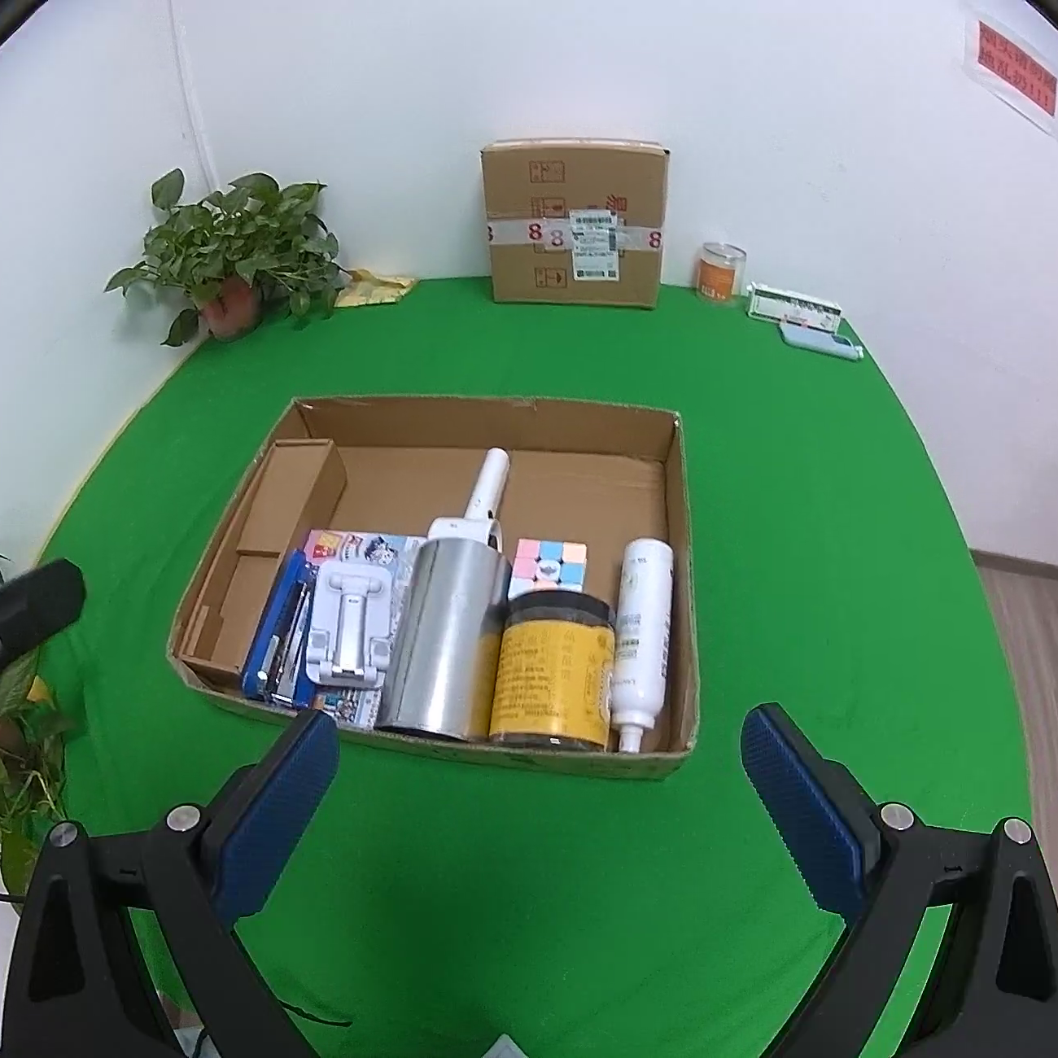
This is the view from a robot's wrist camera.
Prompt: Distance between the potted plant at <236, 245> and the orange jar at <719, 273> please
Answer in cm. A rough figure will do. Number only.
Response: 85

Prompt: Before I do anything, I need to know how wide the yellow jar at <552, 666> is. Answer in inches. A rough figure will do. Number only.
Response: 3

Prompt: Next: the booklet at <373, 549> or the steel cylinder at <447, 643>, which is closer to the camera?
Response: steel cylinder

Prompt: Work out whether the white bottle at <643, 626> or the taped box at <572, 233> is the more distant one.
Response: taped box

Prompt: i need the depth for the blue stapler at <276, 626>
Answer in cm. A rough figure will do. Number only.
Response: 39

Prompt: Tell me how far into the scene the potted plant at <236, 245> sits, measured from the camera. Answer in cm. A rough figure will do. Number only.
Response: 64

